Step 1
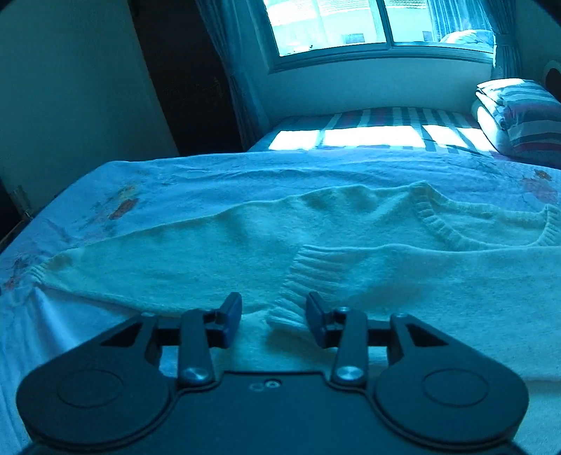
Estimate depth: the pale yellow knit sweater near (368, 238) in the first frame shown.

8.0 inches.

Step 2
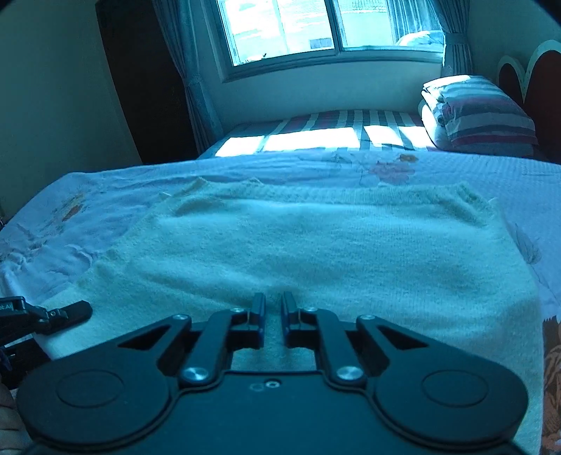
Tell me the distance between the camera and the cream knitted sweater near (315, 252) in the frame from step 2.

7.8 inches.

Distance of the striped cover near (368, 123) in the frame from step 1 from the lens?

50.9 inches.

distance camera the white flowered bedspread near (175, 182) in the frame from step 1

16.5 inches.

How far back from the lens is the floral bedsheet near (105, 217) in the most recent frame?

14.8 inches.

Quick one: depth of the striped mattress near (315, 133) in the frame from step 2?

52.3 inches.

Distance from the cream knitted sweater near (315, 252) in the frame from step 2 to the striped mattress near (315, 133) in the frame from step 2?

50.7 inches.

